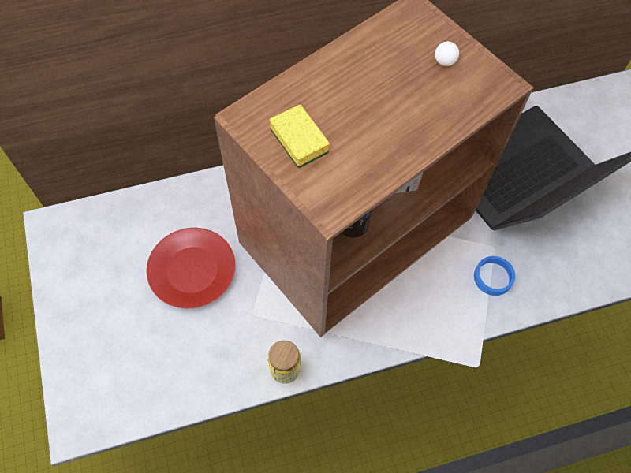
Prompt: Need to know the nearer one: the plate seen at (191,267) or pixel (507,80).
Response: Pixel (507,80).

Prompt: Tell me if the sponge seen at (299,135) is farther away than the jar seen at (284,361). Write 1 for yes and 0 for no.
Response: 0

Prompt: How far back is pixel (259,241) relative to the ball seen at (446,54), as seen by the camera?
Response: ~0.25 m.

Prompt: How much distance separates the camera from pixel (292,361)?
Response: ~1.36 m.

